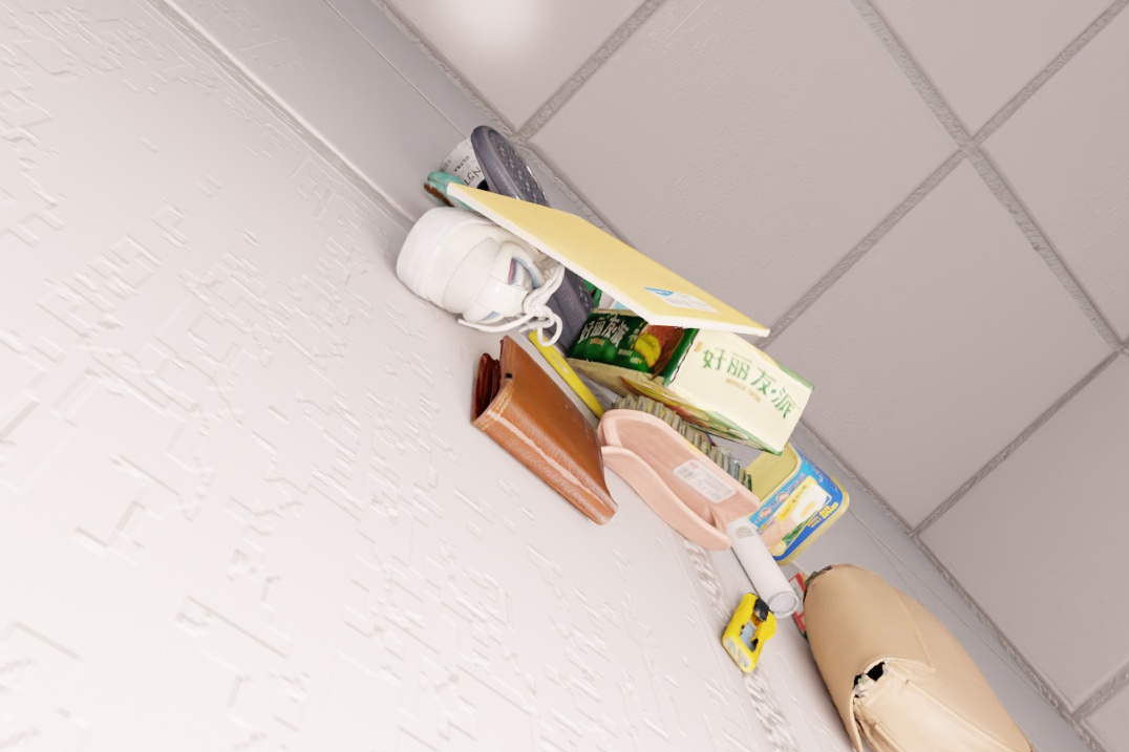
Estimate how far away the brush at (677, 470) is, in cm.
73.8
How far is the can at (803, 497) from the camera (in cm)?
93.0
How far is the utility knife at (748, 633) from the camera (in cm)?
65.8
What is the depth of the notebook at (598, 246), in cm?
68.0
